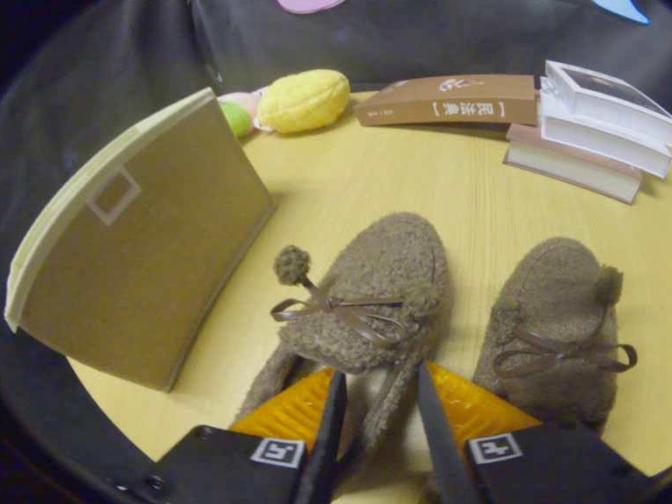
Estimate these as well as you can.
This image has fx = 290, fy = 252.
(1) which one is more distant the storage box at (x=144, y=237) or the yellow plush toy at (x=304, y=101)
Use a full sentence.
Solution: Out of the storage box at (x=144, y=237) and the yellow plush toy at (x=304, y=101), the one further from the camera is the yellow plush toy.
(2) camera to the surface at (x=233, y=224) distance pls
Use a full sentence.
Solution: Measured from the camera, the surface at (x=233, y=224) is 28.7 centimeters away.
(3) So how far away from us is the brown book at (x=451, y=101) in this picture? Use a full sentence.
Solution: Measured from the camera, the brown book at (x=451, y=101) is 30.6 centimeters away.
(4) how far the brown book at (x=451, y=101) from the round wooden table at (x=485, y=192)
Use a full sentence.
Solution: The round wooden table at (x=485, y=192) lies at a distance from the brown book at (x=451, y=101) of about 16.8 centimeters.
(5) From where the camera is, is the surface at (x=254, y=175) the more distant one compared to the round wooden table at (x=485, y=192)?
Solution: Yes
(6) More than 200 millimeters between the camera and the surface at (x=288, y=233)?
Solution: Yes
